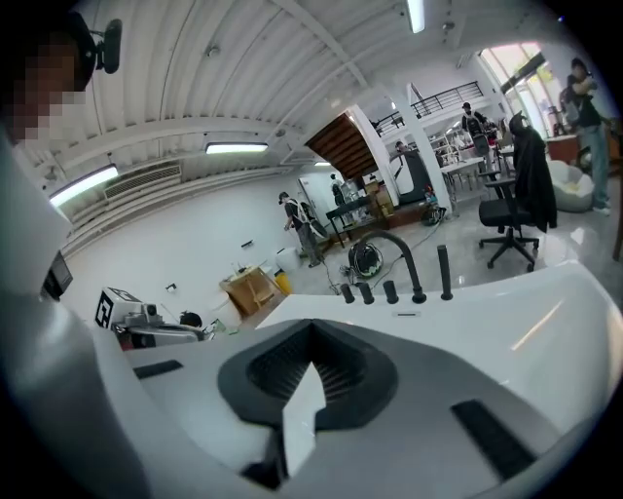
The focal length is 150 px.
<question>How far off is the spot at pixel column 201, row 162 from the spot at pixel column 284, row 244 in meters? A rough figure will do. Digits only.</question>
<answer>2.6</answer>
<question>Tell me how far into the scene the spot at pixel column 305, row 154 sits, measured from the camera. (Unit: meters) A rough figure will do. Digits only.</question>
<answer>3.8</answer>
<question>The spot at pixel column 350, row 142: more than 1.8 metres from the lens or not?</question>
<answer>Yes</answer>
<question>How far into the scene is the spot at pixel column 201, row 162, counting from the camera in meters? A rough figure will do. Digits only.</question>
<answer>2.1</answer>
<question>How far back from the spot at pixel column 185, row 249 is the spot at pixel column 264, row 188 along the optical axis in meters? A rough figure will do. Digits only.</question>
<answer>1.5</answer>
<question>How far is the spot at pixel column 264, row 188 from the spot at pixel column 350, row 142 in meters? A rough figure will do. Digits only.</question>
<answer>2.6</answer>
<question>I'd like the distance from the camera to the spot at pixel column 284, row 244. (Unit: meters) A rough figure will do. Digits only.</question>
<answer>3.8</answer>
<question>Tell me the distance from the viewpoint to the spot at pixel column 403, row 161. (Unit: meters) A rough figure will do. Digits only.</question>
<answer>2.4</answer>
